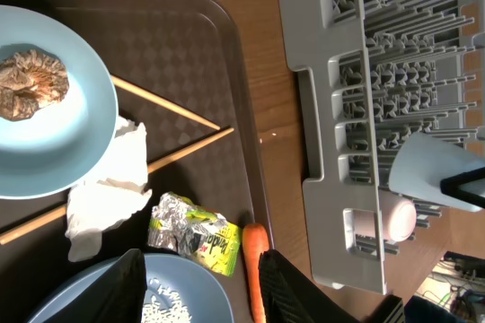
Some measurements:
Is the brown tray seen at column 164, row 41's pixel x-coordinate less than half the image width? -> yes
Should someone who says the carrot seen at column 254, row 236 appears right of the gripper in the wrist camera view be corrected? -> no
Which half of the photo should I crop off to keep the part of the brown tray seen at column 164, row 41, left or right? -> right
